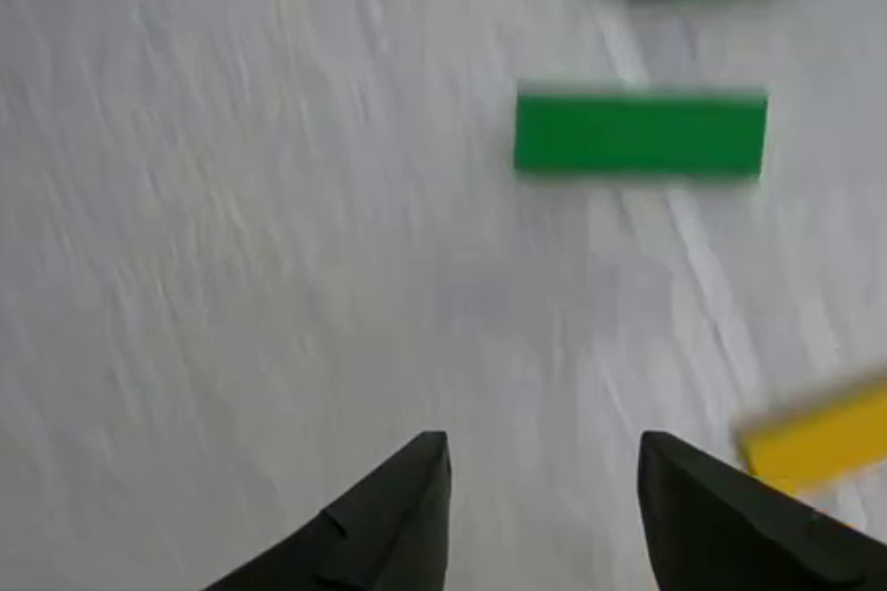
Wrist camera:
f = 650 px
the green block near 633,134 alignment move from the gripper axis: 0.048 meters right, 0.049 meters up
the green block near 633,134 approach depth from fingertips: 0.159 meters
